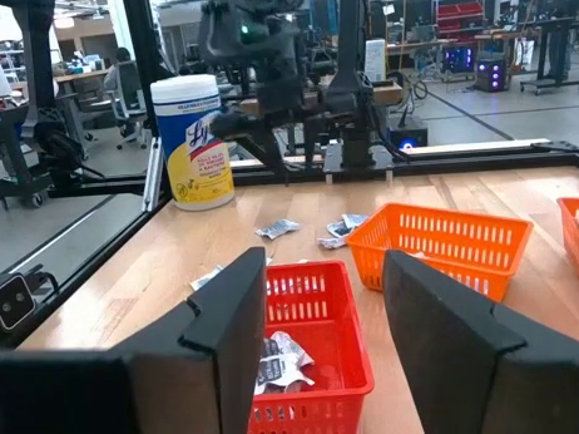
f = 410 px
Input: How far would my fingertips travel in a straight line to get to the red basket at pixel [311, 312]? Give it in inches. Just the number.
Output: 11.8
